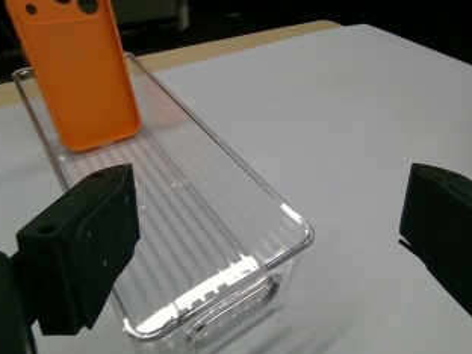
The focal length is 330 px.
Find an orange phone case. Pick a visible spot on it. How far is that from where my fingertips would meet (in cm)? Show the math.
Where the fingertips would meet: pixel (278, 187), depth: about 11.2 cm
Orange phone case: pixel (65, 27), depth: about 27.1 cm
Forward = object depth - fingertip depth = 27.1 - 11.2 = 15.9 cm
Right of the fingertips: about -16.2 cm
Down from the fingertips: about -13.0 cm
Straight-line distance = sqrt(forward^2 + right^2 + down^2) = sqrt(15.9^2 + (-16.2)^2 + (-13.0)^2) = 26.2 cm
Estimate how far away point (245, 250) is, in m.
0.25
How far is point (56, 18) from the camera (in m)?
0.27
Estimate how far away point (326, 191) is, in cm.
30.0
